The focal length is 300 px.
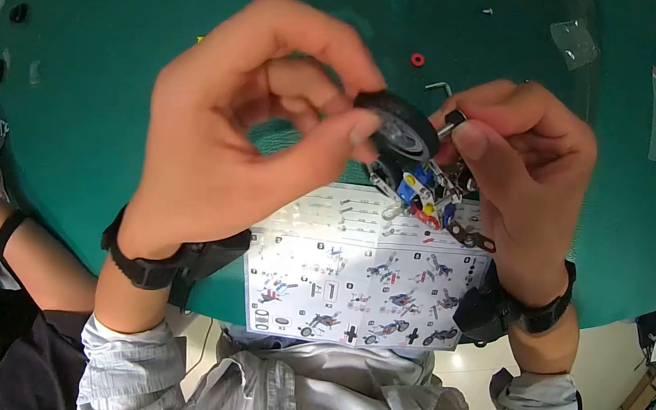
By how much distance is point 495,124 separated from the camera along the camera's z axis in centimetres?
10.7

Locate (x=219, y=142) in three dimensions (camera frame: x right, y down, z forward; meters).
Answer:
(-0.040, -0.024, 0.105)

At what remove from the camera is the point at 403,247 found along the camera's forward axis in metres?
0.25

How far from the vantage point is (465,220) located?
0.17 m

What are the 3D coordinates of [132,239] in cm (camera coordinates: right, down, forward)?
(-11.2, 2.0, 14.7)

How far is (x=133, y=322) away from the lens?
8.87 inches

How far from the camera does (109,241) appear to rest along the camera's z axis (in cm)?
15.4

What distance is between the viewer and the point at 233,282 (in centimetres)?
28.0

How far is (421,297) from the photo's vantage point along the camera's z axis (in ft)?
0.88

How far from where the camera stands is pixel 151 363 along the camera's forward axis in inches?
9.20

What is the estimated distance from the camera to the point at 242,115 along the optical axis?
0.454 ft

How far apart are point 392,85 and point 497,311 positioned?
188mm

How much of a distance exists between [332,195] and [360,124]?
132 millimetres

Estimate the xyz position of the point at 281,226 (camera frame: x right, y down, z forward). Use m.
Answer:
(-0.040, 0.018, 0.254)
